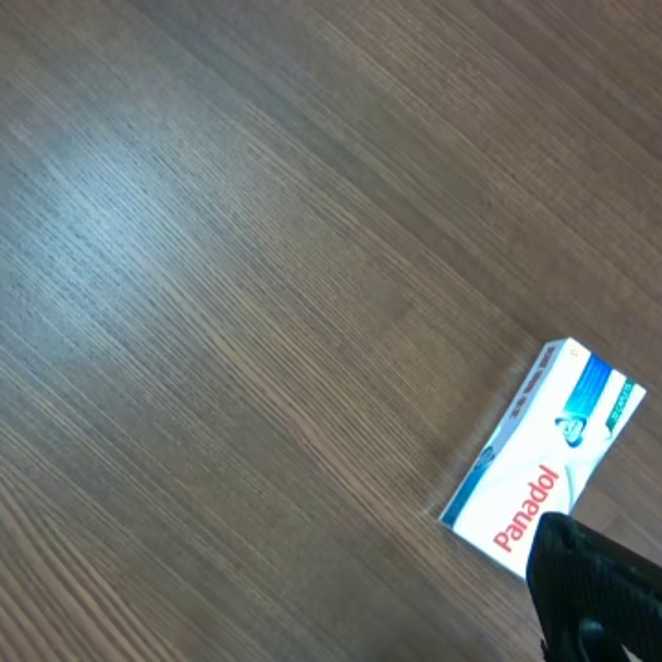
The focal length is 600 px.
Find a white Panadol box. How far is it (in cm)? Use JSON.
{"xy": [572, 405], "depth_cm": 30.9}
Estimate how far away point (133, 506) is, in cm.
31.1
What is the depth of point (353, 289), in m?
0.34
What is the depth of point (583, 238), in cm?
35.4
